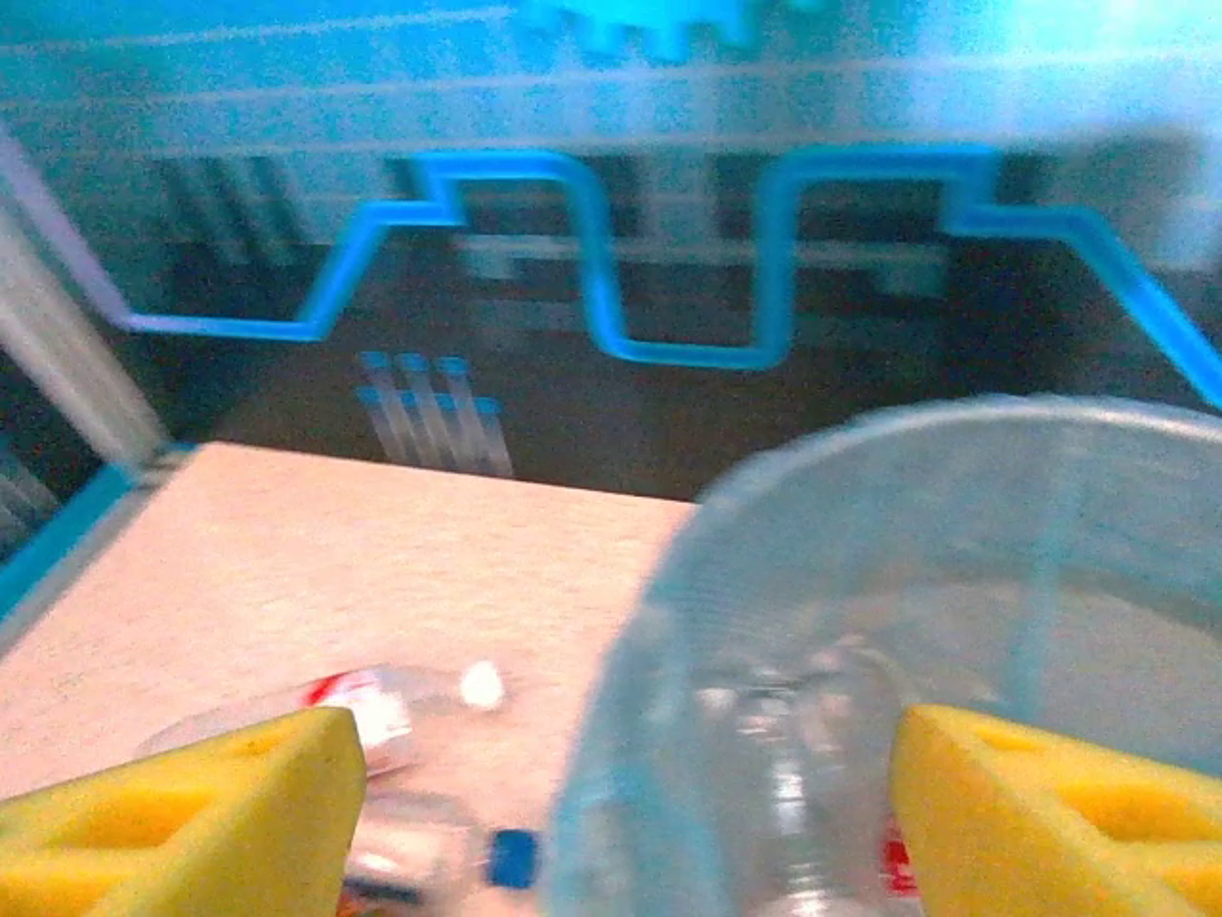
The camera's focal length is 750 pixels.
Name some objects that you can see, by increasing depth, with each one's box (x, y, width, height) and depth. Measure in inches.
1. mesh basket: [548, 397, 674, 518]; 11.4 in
2. clear plastic bottle: [340, 791, 198, 126]; 16.0 in
3. clear plastic bottle: [137, 661, 367, 115]; 18.1 in

